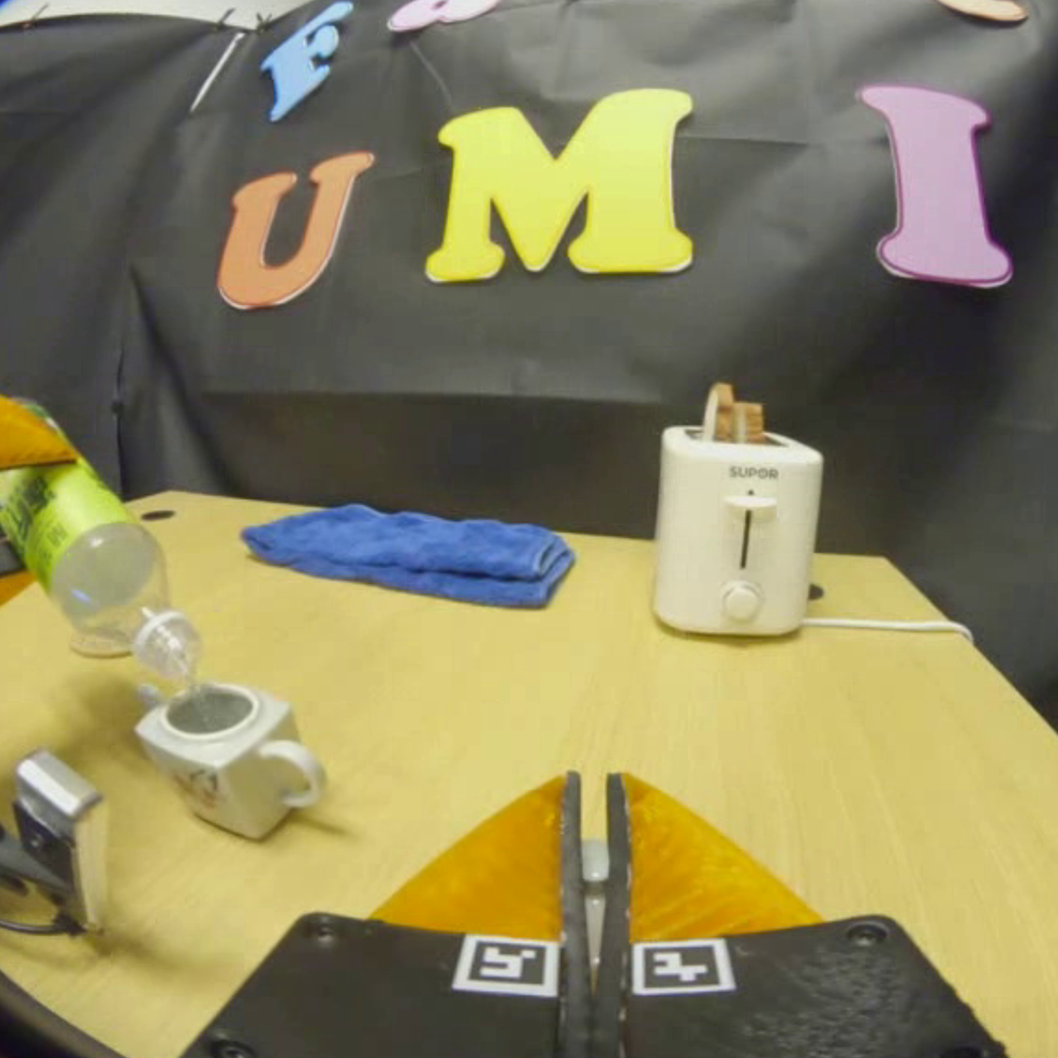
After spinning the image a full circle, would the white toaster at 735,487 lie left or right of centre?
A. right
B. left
A
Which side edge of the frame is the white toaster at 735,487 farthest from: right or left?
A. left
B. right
A
